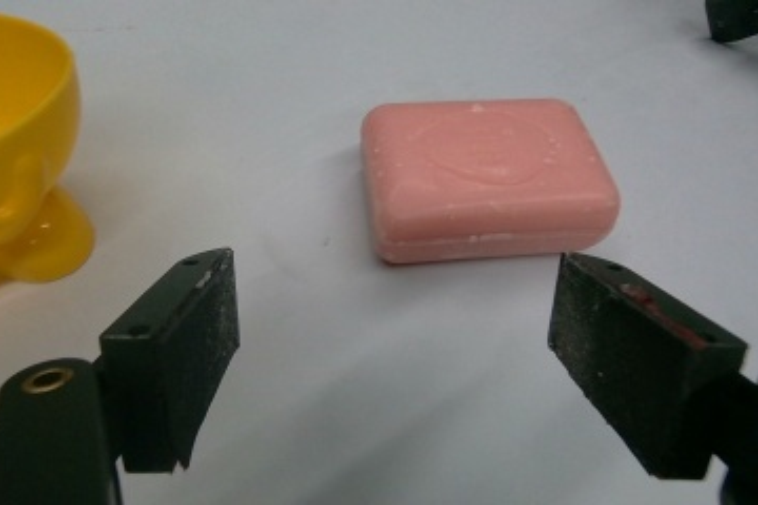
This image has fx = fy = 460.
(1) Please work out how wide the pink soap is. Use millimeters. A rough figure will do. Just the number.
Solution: 75
